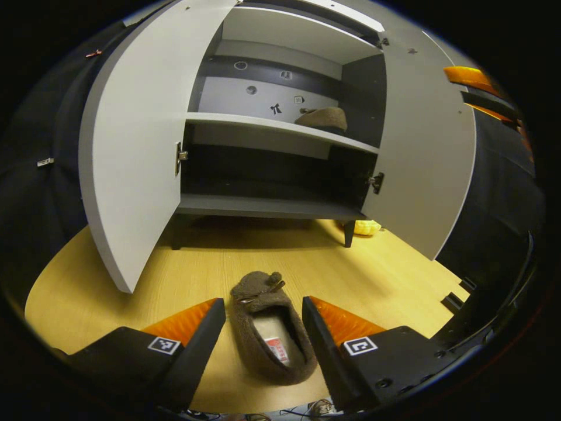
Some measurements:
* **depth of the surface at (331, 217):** 44.2 cm
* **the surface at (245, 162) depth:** 62.6 cm
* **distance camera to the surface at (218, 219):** 56.5 cm
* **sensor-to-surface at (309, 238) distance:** 55.7 cm
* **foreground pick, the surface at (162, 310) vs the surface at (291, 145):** the surface at (162, 310)
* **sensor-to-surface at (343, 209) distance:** 49.9 cm
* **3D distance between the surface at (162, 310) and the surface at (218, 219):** 38.1 cm
